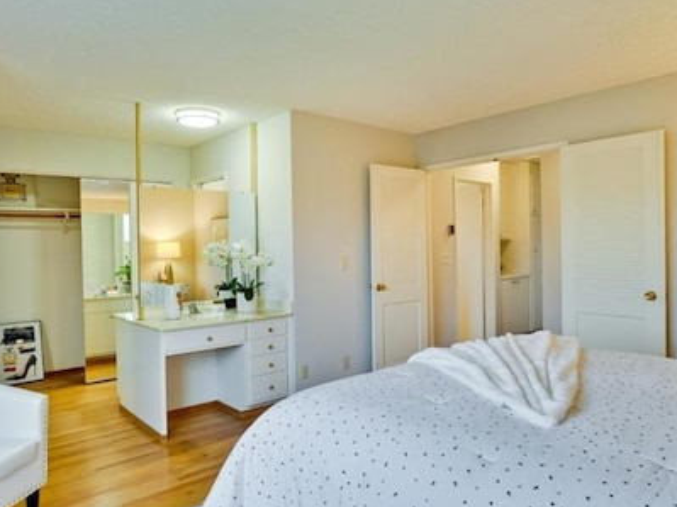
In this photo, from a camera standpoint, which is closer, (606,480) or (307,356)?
(606,480)

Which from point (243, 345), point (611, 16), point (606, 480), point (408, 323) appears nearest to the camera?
point (606, 480)

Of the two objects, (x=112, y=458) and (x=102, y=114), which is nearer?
(x=112, y=458)

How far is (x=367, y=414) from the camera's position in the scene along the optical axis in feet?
5.31

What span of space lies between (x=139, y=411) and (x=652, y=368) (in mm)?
3412

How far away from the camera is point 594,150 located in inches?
140

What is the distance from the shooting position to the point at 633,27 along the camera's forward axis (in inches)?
101

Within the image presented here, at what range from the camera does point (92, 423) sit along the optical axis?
384 cm

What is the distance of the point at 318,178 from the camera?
430cm

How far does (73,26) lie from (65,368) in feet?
12.9

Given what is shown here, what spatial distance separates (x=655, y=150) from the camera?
3.26m

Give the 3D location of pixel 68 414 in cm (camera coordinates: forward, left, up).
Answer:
(405, 217, -130)

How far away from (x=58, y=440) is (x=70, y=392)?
1.28 m

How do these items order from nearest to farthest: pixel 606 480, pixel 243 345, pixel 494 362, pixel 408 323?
pixel 606 480 → pixel 494 362 → pixel 243 345 → pixel 408 323

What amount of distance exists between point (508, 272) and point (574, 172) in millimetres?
2977

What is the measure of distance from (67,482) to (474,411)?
2.48 metres

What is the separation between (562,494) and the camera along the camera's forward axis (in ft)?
3.65

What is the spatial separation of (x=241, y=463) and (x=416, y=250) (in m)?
3.32

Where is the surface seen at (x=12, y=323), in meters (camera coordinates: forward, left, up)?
(4.97, 3.21, -0.69)

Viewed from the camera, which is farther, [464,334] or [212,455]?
[464,334]

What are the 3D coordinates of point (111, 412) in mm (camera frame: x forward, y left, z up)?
(4076, 1842, -1297)

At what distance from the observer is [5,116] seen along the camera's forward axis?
4.28 m

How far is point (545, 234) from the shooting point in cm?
514
